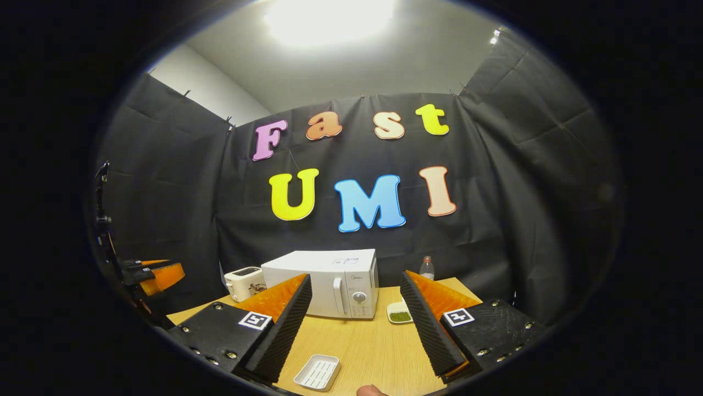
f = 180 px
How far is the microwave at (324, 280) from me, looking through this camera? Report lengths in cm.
The camera is 51.3 cm from the microwave at (324, 280).
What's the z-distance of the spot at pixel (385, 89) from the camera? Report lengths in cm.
Its depth is about 205.3 cm.
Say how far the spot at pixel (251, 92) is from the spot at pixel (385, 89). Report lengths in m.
Approximately 1.990 m.
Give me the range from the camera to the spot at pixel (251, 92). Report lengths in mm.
Estimated at 1806 mm.
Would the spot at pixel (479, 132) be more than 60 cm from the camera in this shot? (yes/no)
yes
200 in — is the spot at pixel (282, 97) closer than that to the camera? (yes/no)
yes
